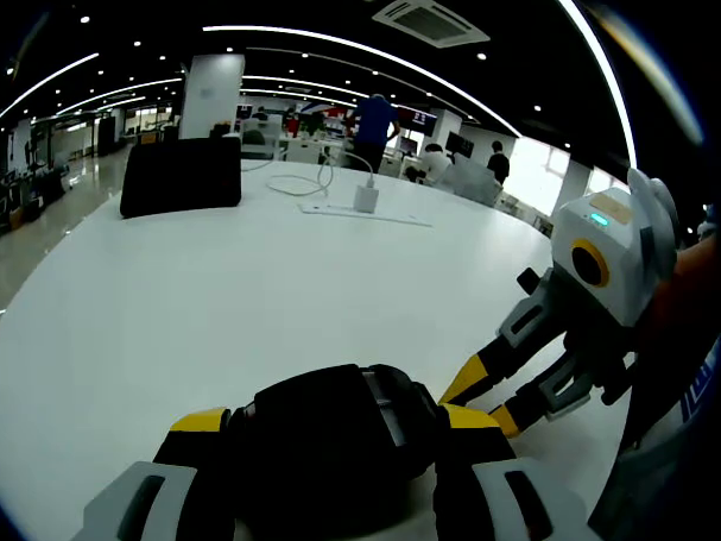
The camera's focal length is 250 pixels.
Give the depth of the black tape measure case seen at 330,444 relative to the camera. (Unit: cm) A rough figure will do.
6 cm
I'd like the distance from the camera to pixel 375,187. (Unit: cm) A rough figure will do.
78 cm
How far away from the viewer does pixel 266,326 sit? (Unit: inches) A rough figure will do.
7 in
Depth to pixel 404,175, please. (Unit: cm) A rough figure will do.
336 cm
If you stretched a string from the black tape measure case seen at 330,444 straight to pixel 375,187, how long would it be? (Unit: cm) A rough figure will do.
79 cm
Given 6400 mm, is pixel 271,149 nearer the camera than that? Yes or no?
yes
